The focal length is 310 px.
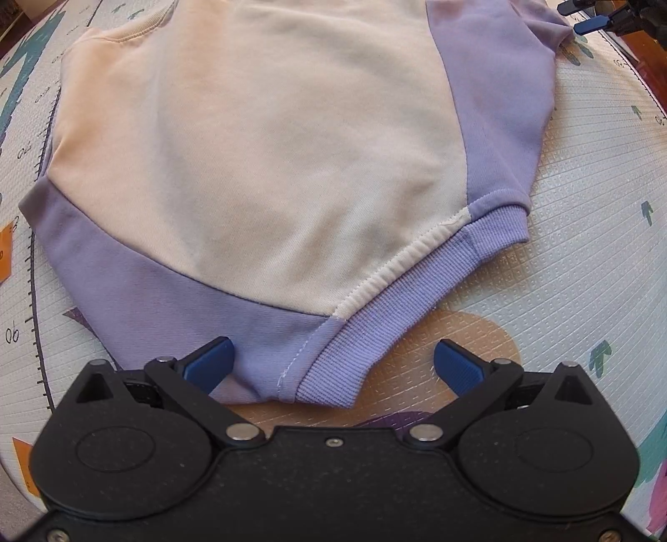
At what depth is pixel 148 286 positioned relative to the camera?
0.141 m

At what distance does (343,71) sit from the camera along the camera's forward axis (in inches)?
7.03

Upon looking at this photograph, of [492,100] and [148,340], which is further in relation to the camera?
[492,100]

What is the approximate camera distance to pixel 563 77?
205 millimetres

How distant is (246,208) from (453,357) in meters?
0.121

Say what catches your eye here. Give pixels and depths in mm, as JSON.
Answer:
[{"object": "play mat", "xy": [584, 259], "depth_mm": 161}]

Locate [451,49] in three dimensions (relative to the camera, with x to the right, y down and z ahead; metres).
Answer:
(0.093, -0.176, 0.191)

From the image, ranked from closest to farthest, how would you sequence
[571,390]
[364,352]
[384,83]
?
1. [571,390]
2. [364,352]
3. [384,83]

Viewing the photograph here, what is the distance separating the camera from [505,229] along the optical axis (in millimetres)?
139

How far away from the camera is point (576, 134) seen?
0.611 feet

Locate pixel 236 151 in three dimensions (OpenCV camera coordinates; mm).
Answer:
(-56, -66, 160)

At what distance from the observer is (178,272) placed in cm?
14.3

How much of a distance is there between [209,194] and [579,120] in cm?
30.6

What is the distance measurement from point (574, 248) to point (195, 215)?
0.770ft

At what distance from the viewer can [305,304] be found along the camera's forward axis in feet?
0.466

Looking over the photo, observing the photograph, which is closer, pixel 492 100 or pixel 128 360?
pixel 128 360

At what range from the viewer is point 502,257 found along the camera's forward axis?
0.529 feet

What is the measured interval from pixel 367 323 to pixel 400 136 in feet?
0.357
